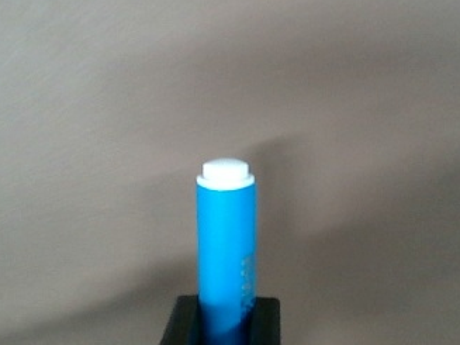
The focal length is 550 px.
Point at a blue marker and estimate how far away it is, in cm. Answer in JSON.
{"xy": [227, 190], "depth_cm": 13.8}
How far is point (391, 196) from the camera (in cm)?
18.6
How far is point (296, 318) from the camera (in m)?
0.192
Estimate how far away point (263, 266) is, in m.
0.188
